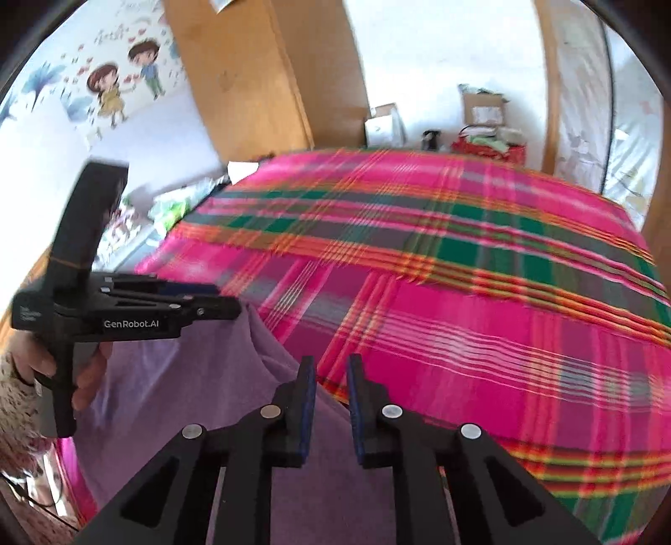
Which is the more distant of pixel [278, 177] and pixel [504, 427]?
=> pixel [278, 177]
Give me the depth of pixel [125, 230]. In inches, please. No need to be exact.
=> 35 inches
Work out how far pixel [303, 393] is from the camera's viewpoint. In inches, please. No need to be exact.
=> 3 inches
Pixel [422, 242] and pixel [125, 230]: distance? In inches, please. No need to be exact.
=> 50 inches
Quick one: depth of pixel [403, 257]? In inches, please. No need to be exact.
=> 9 inches
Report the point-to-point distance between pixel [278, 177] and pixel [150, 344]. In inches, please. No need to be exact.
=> 14 inches
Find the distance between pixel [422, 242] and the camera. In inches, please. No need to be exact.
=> 9 inches
